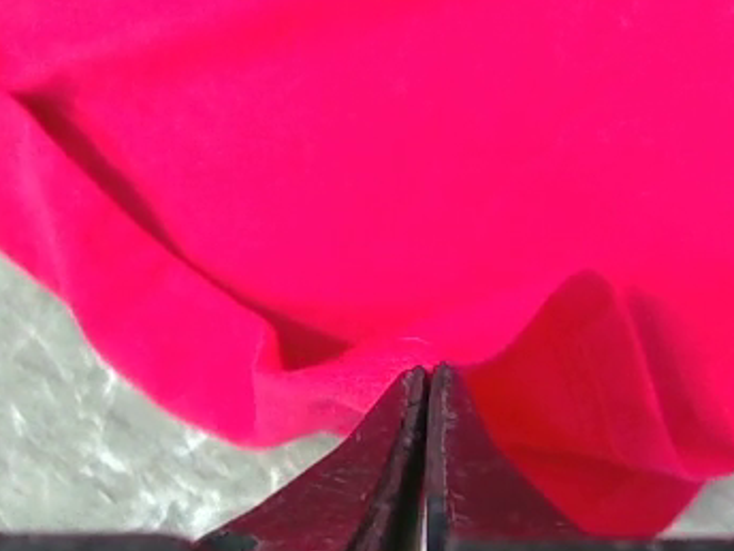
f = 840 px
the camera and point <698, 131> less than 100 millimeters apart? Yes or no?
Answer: no
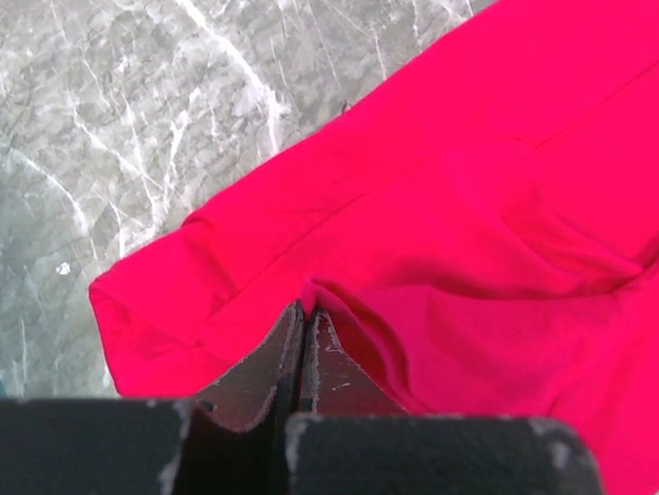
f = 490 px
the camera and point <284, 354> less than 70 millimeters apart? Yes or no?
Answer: no
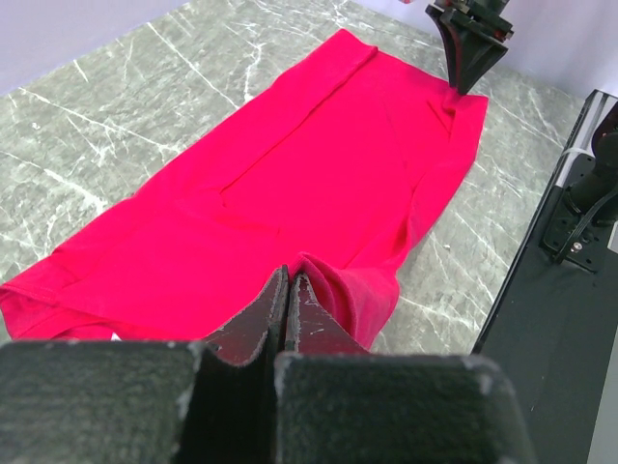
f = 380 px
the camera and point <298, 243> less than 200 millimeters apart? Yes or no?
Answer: no
